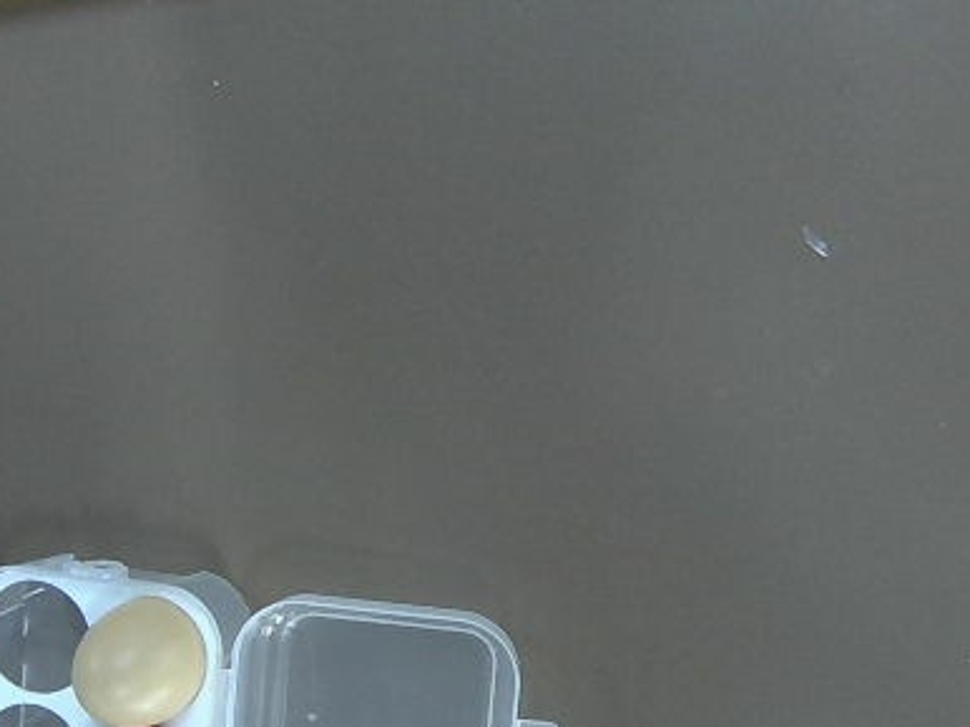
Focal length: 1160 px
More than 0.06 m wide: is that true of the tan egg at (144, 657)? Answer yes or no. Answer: No.
